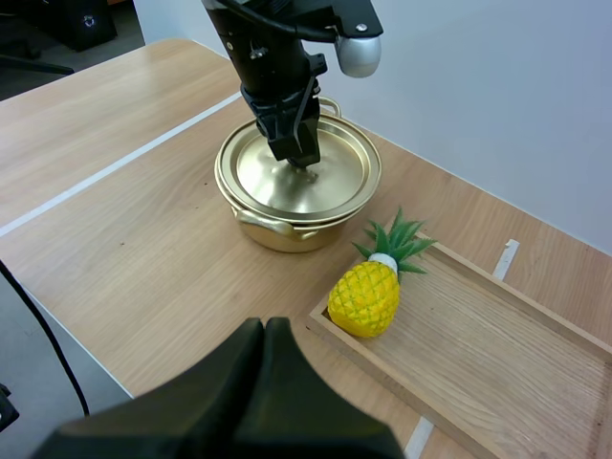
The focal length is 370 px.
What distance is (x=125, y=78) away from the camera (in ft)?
1.905

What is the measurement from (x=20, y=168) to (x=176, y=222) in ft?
0.698

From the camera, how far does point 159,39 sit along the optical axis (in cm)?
73.3

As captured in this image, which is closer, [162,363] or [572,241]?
[162,363]

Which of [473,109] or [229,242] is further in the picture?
[473,109]

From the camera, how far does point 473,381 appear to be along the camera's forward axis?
330mm

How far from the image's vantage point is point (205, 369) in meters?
0.078

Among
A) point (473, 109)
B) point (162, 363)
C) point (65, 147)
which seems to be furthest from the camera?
point (65, 147)

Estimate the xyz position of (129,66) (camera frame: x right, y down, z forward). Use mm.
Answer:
(-293, -274, 602)

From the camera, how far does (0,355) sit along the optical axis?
101.6 cm

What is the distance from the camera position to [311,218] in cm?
34.5

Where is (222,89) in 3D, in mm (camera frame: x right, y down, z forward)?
(-137, -230, 588)

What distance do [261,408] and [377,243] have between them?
29.7 cm

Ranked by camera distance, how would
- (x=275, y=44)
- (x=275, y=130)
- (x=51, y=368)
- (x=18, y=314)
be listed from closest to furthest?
(x=275, y=44) → (x=275, y=130) → (x=51, y=368) → (x=18, y=314)

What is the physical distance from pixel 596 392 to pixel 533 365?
0.056m

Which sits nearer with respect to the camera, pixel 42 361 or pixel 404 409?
pixel 404 409

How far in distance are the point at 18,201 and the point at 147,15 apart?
19.14 inches

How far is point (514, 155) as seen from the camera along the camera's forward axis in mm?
446

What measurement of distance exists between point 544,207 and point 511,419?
0.896 feet

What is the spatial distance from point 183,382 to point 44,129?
560 mm

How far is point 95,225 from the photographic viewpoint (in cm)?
40.5

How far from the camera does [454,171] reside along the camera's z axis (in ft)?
1.675

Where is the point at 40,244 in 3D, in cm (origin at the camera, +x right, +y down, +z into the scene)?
(-28.0, 1.2, 38.4)
